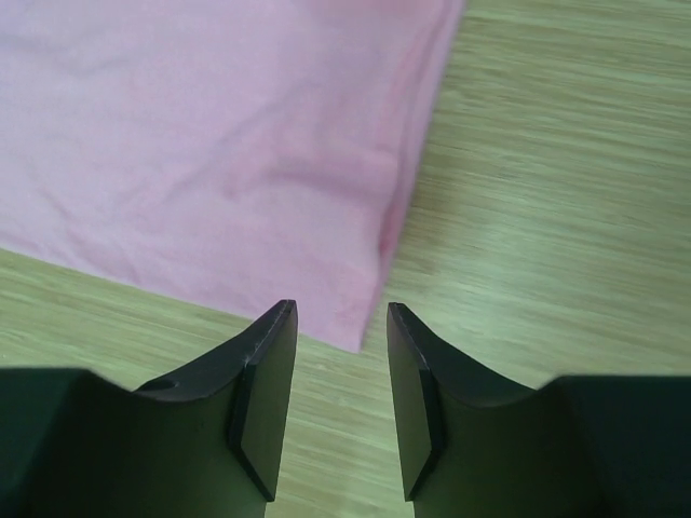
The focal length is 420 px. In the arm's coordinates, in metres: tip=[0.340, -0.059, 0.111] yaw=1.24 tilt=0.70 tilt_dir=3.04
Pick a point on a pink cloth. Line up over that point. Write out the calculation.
Pink cloth: at (214, 153)
Spot straight below the gripper: (373, 257)
Gap right in the picture ≈ -0.095 m
Gap up in the picture ≈ 0.058 m
Picture right, in the arm's axes = (cos(yaw), sin(yaw)) = (cos(1.24), sin(1.24)) = (0.325, 0.946)
Picture up, in the arm's axes = (-sin(yaw), cos(yaw)) = (-0.946, 0.325)
Move = gap right × picture right + gap up × picture up = -0.095 × (0.325, 0.946) + 0.058 × (-0.946, 0.325) = (-0.086, -0.071) m
New position = tip + move = (0.340, -0.059) + (-0.086, -0.071) = (0.254, -0.130) m
Length of the move = √((-0.086)² + (-0.071)²) = 0.112 m
Lined up before moving (within 0.02 m)? 0.112 ≥ 0.02, so no
